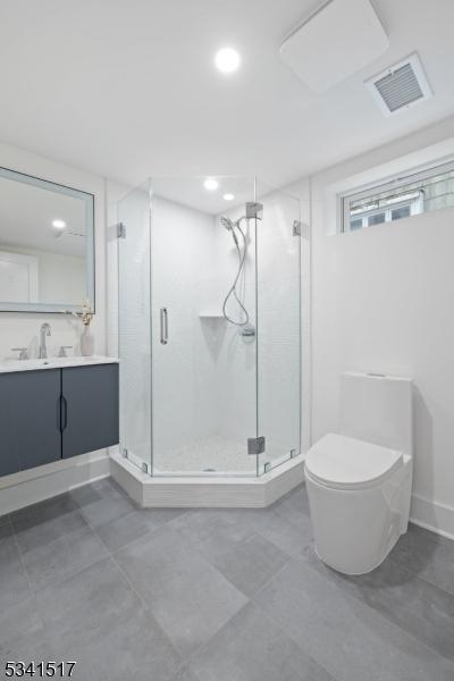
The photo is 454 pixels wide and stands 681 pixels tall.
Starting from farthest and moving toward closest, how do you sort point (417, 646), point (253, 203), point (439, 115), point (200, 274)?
point (200, 274) > point (253, 203) > point (439, 115) > point (417, 646)

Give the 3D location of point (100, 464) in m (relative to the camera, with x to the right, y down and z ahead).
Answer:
(-0.99, 0.97, 2.40)

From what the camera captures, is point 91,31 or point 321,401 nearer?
point 91,31

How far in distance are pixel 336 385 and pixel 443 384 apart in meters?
0.67

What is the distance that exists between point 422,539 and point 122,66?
2857mm

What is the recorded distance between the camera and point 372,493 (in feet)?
4.61

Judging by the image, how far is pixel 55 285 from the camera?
220 cm

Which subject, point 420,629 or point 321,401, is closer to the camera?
point 420,629

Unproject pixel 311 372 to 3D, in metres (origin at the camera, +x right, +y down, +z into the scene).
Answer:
(0.67, 0.26, 2.43)

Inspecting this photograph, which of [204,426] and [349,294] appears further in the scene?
[204,426]

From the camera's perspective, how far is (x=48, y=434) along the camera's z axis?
5.95 feet

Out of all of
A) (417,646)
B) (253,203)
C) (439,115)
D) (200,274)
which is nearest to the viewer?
(417,646)

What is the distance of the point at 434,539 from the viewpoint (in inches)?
67.9

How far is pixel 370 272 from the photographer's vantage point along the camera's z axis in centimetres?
207

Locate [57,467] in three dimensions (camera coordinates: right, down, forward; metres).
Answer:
(-1.21, 0.90, 2.20)

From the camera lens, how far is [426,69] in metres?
1.43

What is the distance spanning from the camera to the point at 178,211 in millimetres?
2701

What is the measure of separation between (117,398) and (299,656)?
1609 millimetres

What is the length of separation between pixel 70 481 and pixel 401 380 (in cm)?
236

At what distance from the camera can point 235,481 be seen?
2008 millimetres

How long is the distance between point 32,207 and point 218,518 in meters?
2.38

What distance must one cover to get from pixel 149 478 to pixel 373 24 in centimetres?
253

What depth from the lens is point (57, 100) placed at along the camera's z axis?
1.61m
